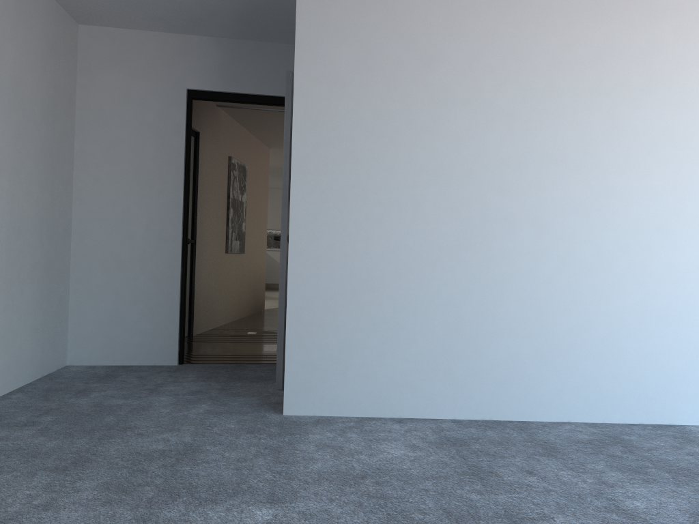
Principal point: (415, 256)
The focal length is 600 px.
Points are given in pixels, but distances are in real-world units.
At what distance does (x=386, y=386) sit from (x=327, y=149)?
131 centimetres

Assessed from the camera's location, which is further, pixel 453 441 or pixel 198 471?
pixel 453 441

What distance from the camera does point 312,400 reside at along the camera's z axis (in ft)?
10.6

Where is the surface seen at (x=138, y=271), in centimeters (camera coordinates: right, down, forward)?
(-207, 11, 448)

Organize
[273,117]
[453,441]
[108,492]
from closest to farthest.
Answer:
[108,492] < [453,441] < [273,117]

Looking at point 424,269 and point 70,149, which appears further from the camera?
point 70,149

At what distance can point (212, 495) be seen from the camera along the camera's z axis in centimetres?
212

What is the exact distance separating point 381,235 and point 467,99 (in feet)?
2.86

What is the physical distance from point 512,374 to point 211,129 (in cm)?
473

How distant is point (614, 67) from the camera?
327 centimetres

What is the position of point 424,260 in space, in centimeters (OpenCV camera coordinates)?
(5, 2, 324)

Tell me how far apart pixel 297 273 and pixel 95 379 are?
1801mm

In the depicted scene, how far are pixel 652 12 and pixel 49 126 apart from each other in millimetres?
3799

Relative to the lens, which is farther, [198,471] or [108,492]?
[198,471]

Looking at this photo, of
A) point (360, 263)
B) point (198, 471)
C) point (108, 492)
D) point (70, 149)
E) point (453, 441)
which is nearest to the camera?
point (108, 492)

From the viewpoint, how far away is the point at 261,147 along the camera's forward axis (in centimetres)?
882

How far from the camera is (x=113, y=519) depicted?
6.26 feet

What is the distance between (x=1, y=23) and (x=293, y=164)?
1.81m

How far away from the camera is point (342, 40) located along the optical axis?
3235 mm

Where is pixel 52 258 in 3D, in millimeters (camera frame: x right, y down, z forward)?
(-2463, 15, 4071)

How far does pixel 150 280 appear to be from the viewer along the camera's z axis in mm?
4492

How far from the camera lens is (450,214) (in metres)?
3.24

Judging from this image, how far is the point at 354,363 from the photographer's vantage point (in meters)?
3.23
